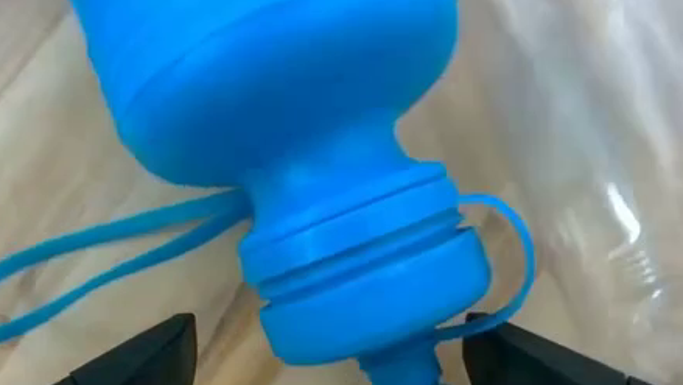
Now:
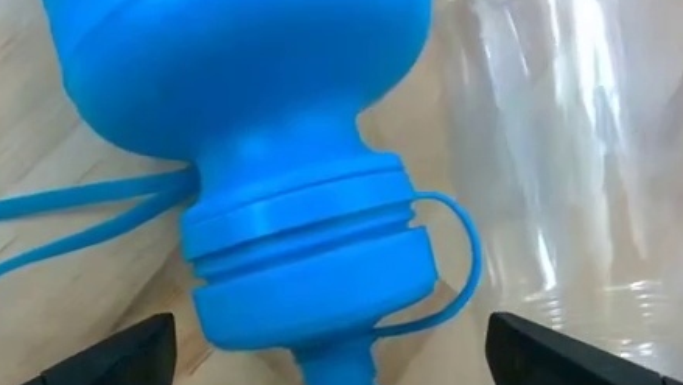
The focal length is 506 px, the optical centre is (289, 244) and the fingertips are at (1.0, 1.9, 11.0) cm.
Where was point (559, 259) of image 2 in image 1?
[640, 210]
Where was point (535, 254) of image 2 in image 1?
[613, 212]
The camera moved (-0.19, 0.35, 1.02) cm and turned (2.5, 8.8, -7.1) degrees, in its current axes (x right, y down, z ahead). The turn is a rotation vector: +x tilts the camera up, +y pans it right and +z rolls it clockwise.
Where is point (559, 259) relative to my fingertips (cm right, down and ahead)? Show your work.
Match in image 1: (640, 210)
Lens distortion: small, but the point shifts too little to triangulate reliably
Depth: about 16.1 cm
Right of the camera = (x - centre x) * depth / focal length = (559 - 289) * 16.1 / 506 = 8.6 cm
Down from the camera = (y - centre y) * depth / focal length = (259 - 244) * 16.1 / 506 = 0.5 cm
From the fingertips = (right, down, depth) - fingertips = (8.6, 0.5, 16.1) - (1.0, 1.9, 11.0) = (7.6, -1.4, 5.1) cm
Would closing now pinch that exact spot? no
